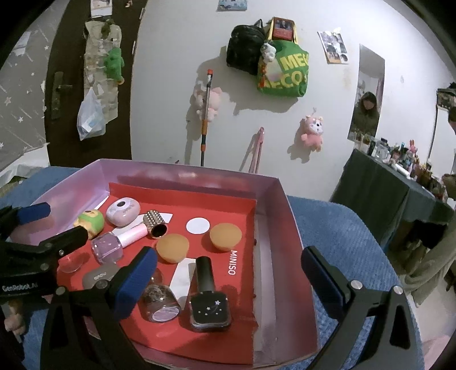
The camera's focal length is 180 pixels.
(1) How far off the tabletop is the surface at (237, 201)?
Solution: 2.7 cm
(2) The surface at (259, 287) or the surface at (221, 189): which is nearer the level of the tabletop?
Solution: the surface at (259, 287)
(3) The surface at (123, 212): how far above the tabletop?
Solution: 2.1 cm
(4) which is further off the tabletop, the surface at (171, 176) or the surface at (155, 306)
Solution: the surface at (171, 176)
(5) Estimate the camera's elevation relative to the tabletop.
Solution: 16.2 cm
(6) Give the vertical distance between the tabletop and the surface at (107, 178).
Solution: 2.7 cm
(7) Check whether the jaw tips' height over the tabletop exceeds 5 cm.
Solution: yes
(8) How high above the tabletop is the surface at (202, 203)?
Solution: 1.5 cm
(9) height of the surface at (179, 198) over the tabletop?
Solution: 1.8 cm
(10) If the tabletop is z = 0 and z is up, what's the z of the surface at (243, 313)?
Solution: 0.0 cm
